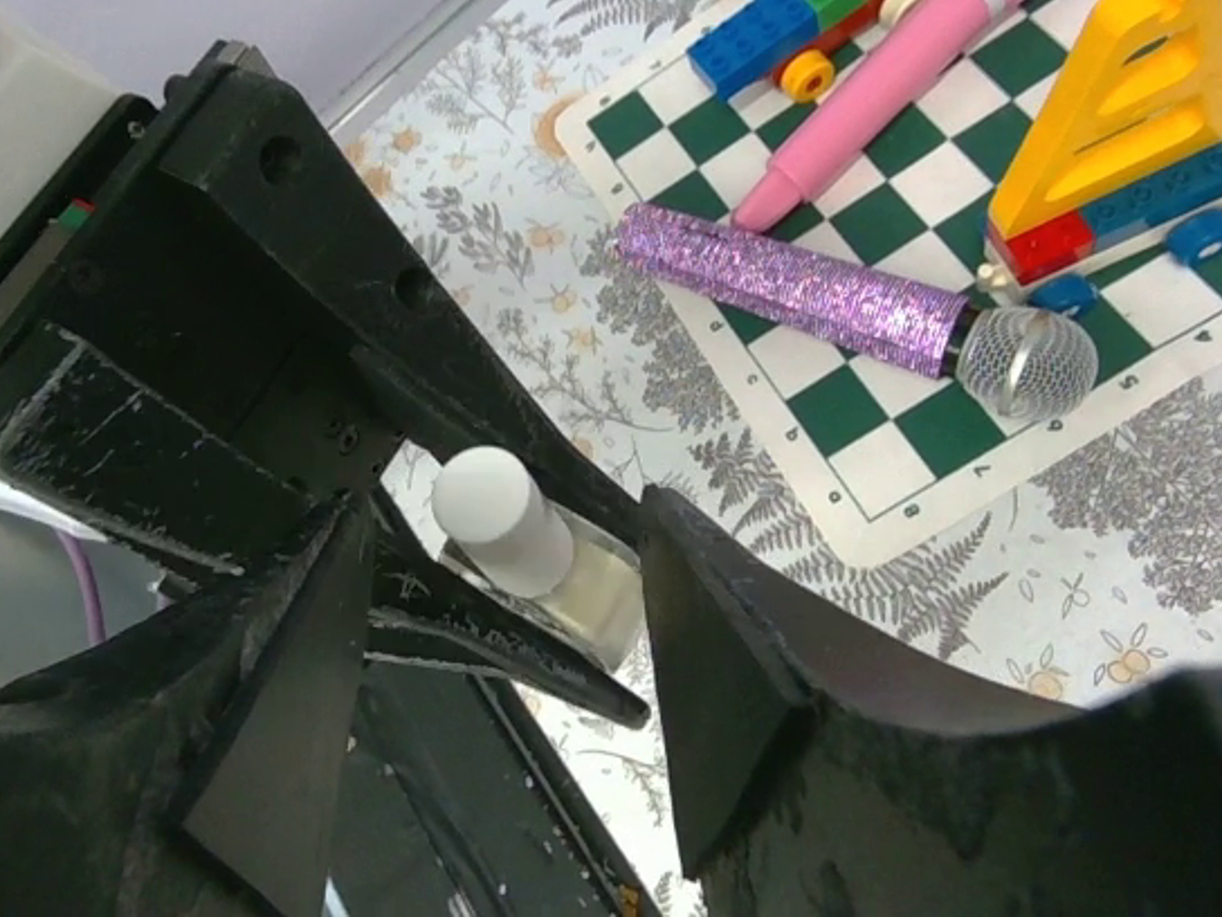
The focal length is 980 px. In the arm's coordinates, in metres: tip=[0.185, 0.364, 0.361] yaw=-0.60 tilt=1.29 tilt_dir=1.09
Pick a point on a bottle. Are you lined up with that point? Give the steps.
Bottle: at (535, 547)
Where the gripper would land, going straight down: (502, 507)
Gap right in the picture ≈ 0.003 m
Gap up in the picture ≈ -0.005 m
Picture right, in the arm's axes = (cos(yaw), sin(yaw)) = (cos(-0.60), sin(-0.60)) = (0.825, -0.565)
Picture up, in the arm's axes = (-sin(yaw), cos(yaw)) = (0.565, 0.825)
Move = gap right × picture right + gap up × picture up = 0.003 × (0.825, -0.565) + (-0.005) × (0.565, 0.825) = (0.000, -0.006) m
Goal = tip + move = (0.185, 0.364) + (0.000, -0.006) = (0.185, 0.358) m
Distance to move = √(0.000² + (-0.006)²) = 0.006 m
Lined up (within 0.02 m)? 0.006 < 0.02, so yes
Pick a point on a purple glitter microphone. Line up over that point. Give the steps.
Purple glitter microphone: at (1011, 349)
Where the gripper would land, going straight down: (502, 507)
Gap right in the picture ≈ 0.107 m
Gap up in the picture ≈ 0.134 m
Picture right, in the arm's axes = (cos(yaw), sin(yaw)) = (cos(-0.60), sin(-0.60)) = (0.825, -0.565)
Picture up, in the arm's axes = (-sin(yaw), cos(yaw)) = (0.565, 0.825)
Move = gap right × picture right + gap up × picture up = 0.107 × (0.825, -0.565) + 0.134 × (0.565, 0.825) = (0.164, 0.050) m
Goal = tip + move = (0.185, 0.364) + (0.164, 0.050) = (0.349, 0.414) m
Distance to move = √(0.164² + 0.050²) = 0.171 m
Lined up before moving (within 0.02 m)? 0.171 ≥ 0.02, so no
